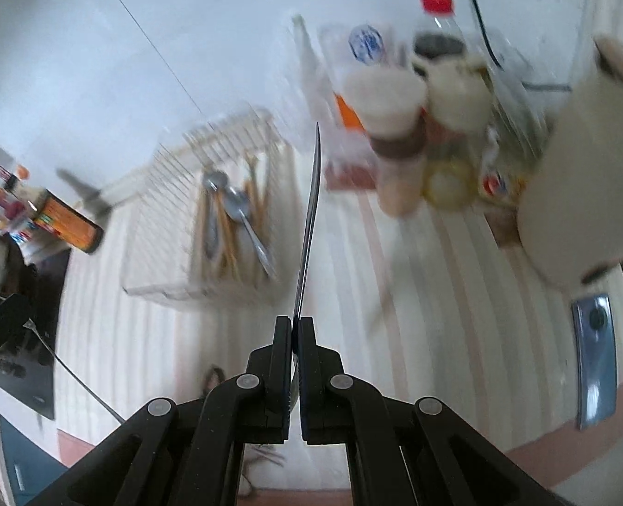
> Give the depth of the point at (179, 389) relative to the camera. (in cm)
approximately 30.9 cm
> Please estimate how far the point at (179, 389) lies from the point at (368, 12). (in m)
approximately 0.533 m
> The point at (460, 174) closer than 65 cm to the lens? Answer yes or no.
yes
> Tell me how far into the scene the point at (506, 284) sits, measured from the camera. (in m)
approximately 0.267 m
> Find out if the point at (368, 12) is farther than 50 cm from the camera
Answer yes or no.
no
